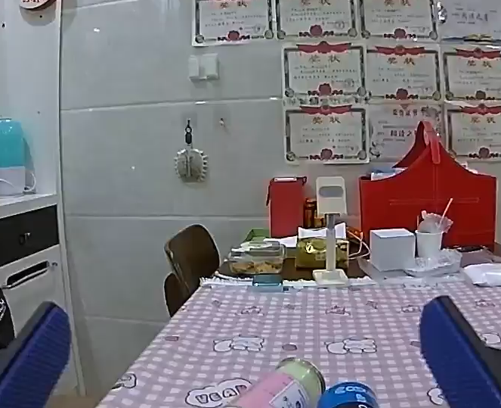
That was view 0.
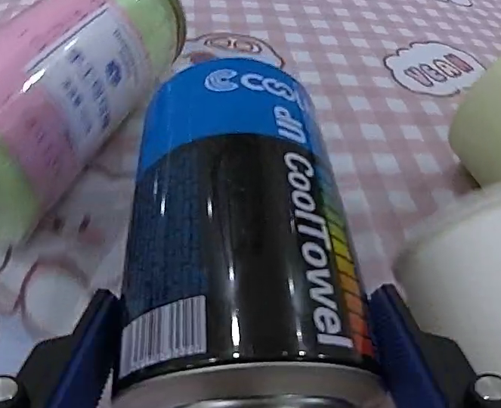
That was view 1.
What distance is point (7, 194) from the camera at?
about 0.13m
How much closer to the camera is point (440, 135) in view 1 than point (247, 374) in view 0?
0.37m
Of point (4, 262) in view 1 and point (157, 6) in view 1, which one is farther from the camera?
point (157, 6) in view 1
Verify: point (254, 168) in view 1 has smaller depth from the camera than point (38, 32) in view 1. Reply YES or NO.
YES
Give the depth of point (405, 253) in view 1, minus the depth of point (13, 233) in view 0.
-1.24m
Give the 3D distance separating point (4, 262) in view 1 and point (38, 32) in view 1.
about 0.09m
